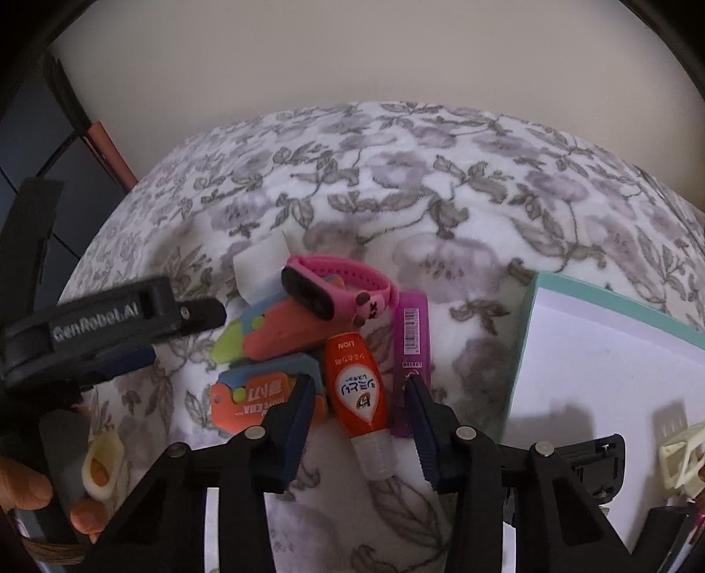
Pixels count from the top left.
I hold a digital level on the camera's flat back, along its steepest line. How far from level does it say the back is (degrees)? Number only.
35

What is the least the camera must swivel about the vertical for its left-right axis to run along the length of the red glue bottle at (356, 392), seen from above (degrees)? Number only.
77

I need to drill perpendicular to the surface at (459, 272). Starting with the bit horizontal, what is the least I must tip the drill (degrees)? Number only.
90

